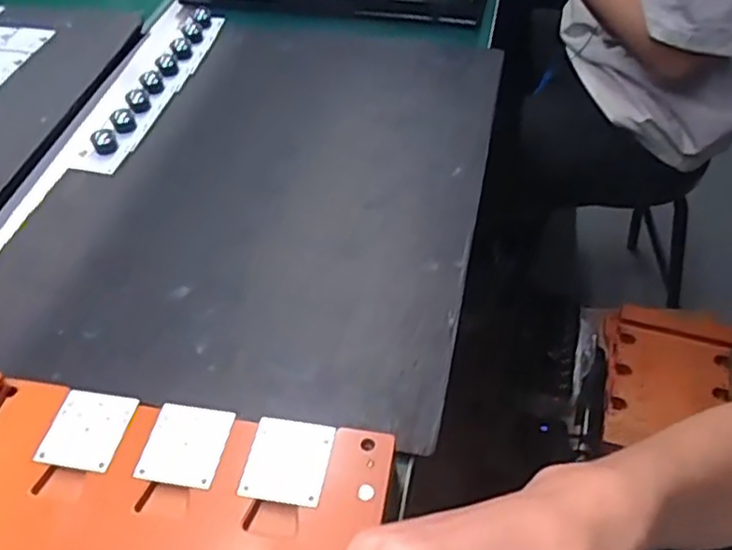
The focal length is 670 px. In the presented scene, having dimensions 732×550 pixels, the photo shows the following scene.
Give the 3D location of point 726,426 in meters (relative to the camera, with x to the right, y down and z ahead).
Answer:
(0.198, 0.083, 0.366)

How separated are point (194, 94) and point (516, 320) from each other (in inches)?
27.41

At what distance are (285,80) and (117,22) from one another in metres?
0.249

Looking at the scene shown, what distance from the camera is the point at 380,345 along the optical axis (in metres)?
0.464

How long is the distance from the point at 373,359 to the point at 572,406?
65.9cm

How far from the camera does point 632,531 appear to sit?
0.825 ft

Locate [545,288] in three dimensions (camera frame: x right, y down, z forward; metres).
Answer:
(0.407, 0.030, 1.515)

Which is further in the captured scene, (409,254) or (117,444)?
(409,254)

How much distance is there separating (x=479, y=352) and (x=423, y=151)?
0.597 metres

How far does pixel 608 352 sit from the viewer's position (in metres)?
1.083

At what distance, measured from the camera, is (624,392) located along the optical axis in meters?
0.996

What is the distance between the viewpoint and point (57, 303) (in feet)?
1.649

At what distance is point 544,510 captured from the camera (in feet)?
0.812

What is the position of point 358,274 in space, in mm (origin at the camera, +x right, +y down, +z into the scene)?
(-6, -1, 506)

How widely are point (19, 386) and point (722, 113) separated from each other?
833 millimetres

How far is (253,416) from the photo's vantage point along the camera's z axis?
43.4 cm

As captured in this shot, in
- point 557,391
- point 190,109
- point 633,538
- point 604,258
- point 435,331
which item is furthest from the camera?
point 604,258

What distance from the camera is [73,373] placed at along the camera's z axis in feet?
1.506

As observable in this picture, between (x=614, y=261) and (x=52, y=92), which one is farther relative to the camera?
(x=614, y=261)

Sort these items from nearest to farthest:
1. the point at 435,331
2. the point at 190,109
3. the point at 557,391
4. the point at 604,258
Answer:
the point at 435,331
the point at 190,109
the point at 557,391
the point at 604,258

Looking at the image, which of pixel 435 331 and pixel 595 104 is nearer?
pixel 435 331

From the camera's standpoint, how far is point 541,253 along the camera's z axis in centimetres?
147.1

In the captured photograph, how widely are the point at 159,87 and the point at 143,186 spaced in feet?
0.454
